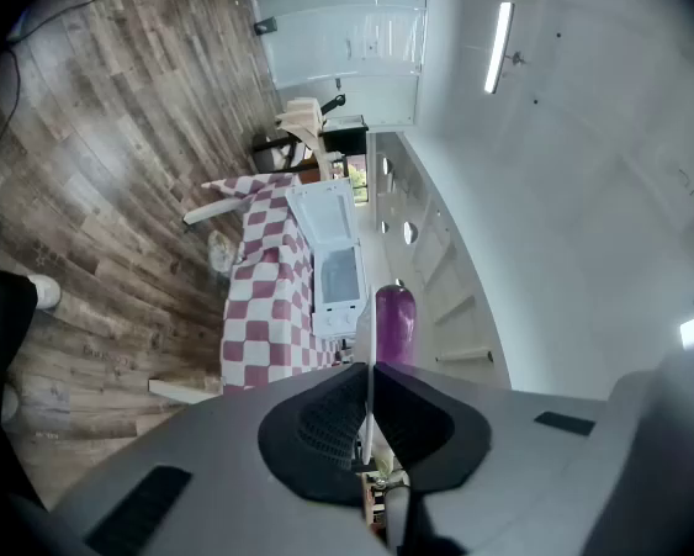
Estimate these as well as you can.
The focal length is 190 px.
<question>Please report the distance between the lens and the white microwave at [328, 265]. I need it in inches. Reply in plain English.</question>
<answer>Its depth is about 35.7 inches.</answer>
<question>What is the direct line distance between the white microwave at [328, 265] and the eggplant at [396, 323], in inches? Reply in plain English.</question>
<answer>Roughly 30.9 inches.</answer>
<question>Along the viewing direction, how far away is the eggplant at [396, 323], in inches? Reply in plain English.</question>
<answer>5.5 inches from the camera.</answer>
